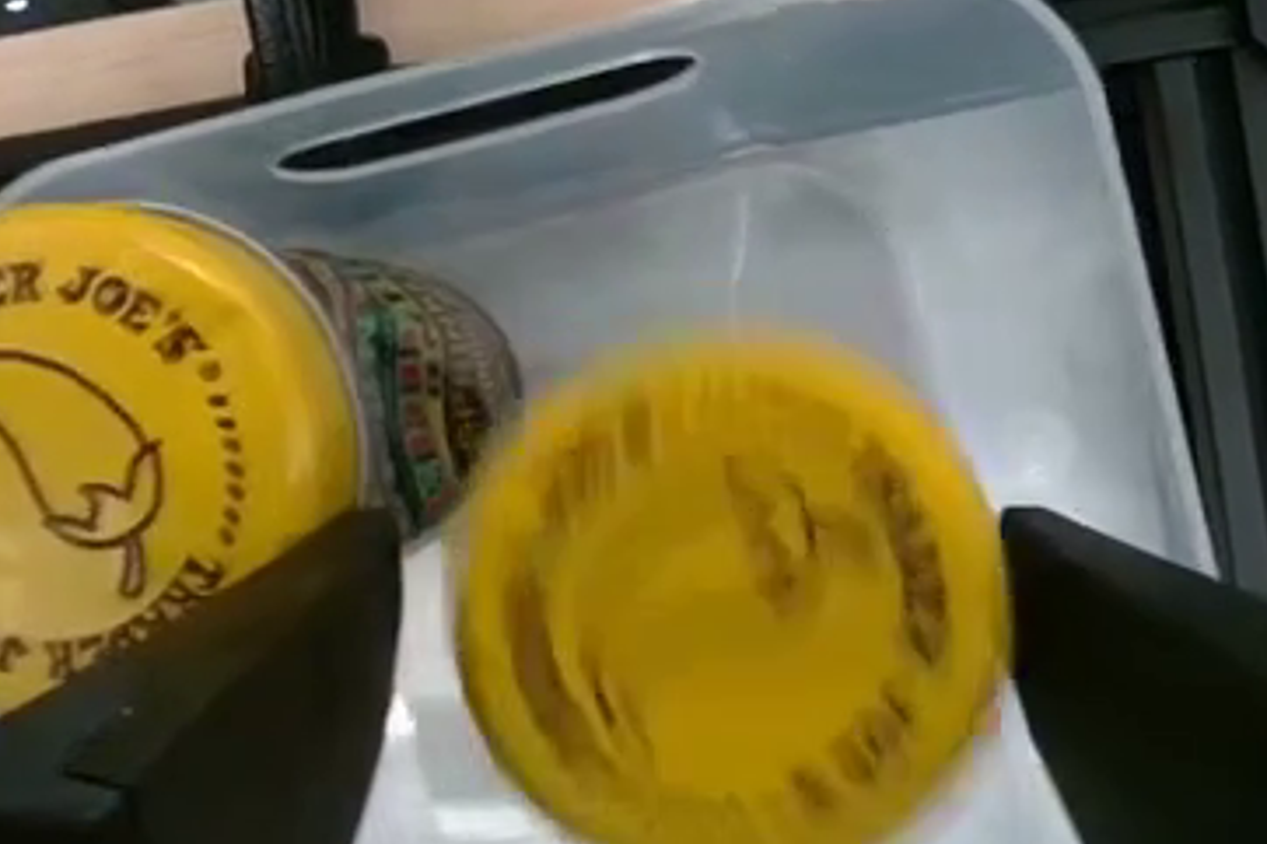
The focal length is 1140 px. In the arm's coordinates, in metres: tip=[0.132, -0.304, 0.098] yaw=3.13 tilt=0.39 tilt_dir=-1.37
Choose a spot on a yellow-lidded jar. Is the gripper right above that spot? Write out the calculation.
Yellow-lidded jar: at (733, 590)
Spot straight below the gripper: (710, 556)
Gap right in the picture ≈ 0.002 m
Gap up in the picture ≈ -0.001 m
Picture right, in the arm's axes = (cos(yaw), sin(yaw)) = (cos(3.13), sin(3.13)) = (-1.000, 0.012)
Picture up, in the arm's axes = (-sin(yaw), cos(yaw)) = (-0.012, -1.000)
Move = gap right · picture right + gap up · picture up = 0.002 · (-1.000, 0.012) + (-0.001) · (-0.012, -1.000) = (-0.002, 0.001) m
New position = tip + move = (0.132, -0.304) + (-0.002, 0.001) = (0.130, -0.303) m
Length of the move = √((-0.002)² + 0.001²) = 0.002 m
Lined up (within 0.02 m)? 0.002 < 0.02, so yes
